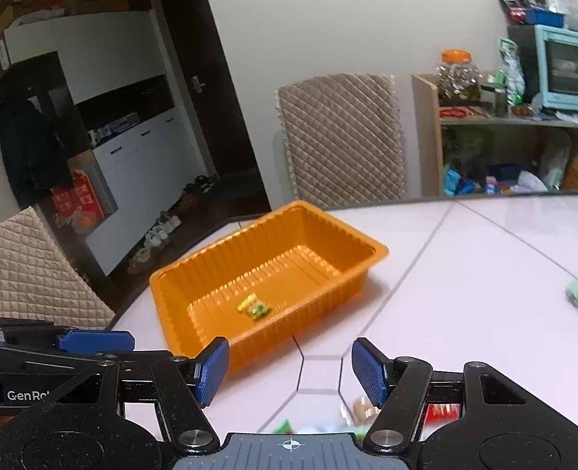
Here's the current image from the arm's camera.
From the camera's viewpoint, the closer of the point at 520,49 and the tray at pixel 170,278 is the tray at pixel 170,278.
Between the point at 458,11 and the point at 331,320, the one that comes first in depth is the point at 331,320.
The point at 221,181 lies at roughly 323.0 cm from the camera.
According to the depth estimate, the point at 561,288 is 31.8 cm from the camera.
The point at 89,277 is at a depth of 202.6 cm.
